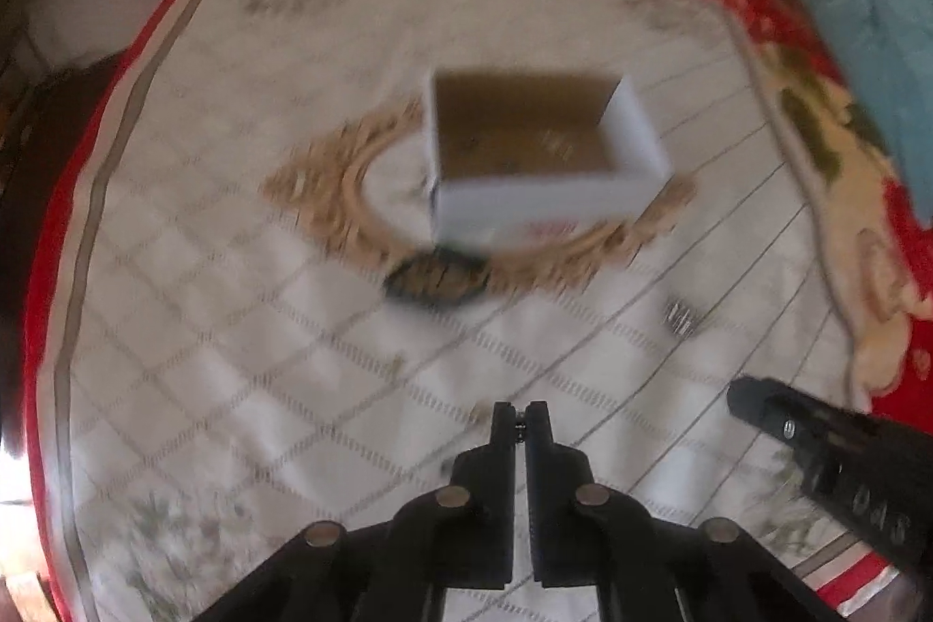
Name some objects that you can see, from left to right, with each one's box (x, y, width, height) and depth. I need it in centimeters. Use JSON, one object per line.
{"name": "black oval object", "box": [384, 247, 106, 61], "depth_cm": 31.3}
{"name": "white cardboard box", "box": [425, 69, 248, 180], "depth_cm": 30.0}
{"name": "small silver metal object", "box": [664, 298, 35, 42], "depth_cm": 33.8}

